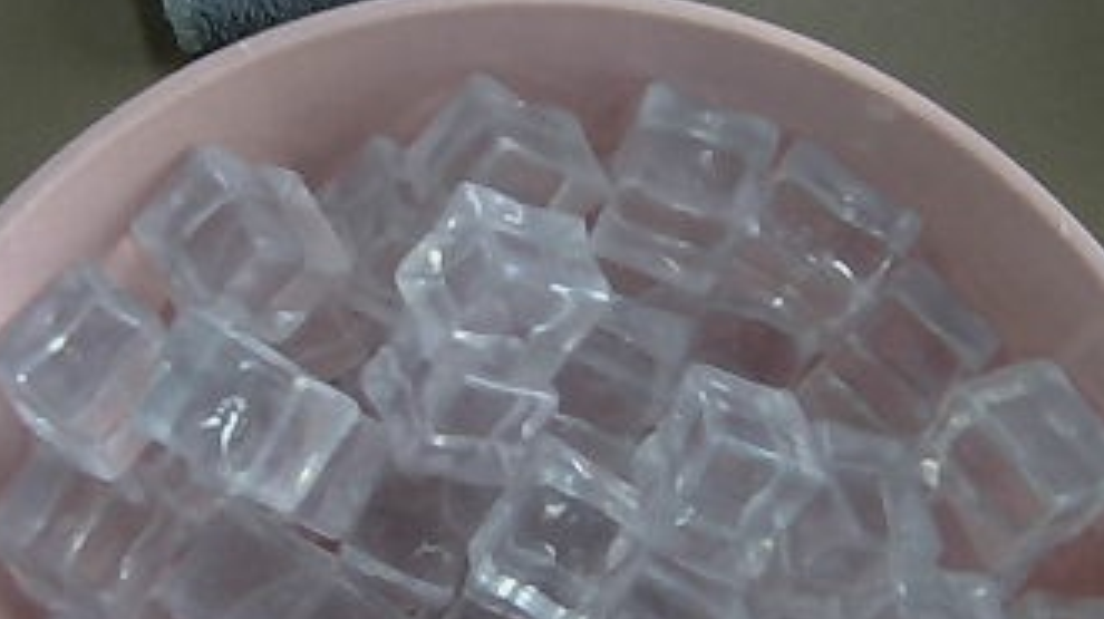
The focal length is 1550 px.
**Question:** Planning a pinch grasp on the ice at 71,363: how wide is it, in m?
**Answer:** 0.021 m

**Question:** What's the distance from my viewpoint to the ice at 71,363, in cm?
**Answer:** 23.0 cm

